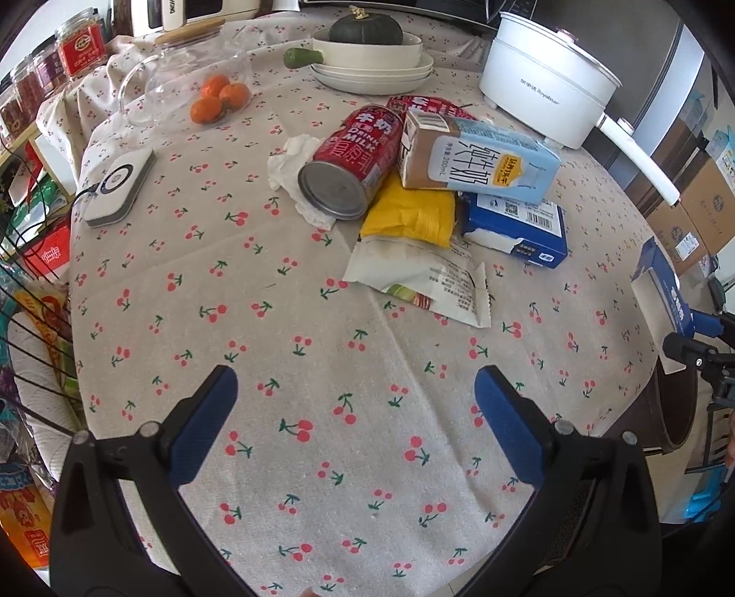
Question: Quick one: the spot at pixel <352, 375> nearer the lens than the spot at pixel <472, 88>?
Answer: Yes

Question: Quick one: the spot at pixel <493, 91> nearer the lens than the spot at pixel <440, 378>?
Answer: No

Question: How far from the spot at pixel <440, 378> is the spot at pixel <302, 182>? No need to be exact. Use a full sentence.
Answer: From the spot at pixel <302, 182> to the spot at pixel <440, 378> it is 15 centimetres.

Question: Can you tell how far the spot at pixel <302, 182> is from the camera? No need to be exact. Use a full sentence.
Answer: The spot at pixel <302, 182> sits 18 centimetres from the camera.

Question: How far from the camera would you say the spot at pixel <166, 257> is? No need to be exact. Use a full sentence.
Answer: The z-distance from the camera to the spot at pixel <166, 257> is 17 centimetres.

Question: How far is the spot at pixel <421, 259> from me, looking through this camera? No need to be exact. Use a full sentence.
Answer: The picture puts the spot at pixel <421, 259> at a depth of 17 centimetres.

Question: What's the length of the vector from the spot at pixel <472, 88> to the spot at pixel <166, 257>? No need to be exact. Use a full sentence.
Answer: The 3D distance between the spot at pixel <472, 88> and the spot at pixel <166, 257> comes to 54 centimetres.

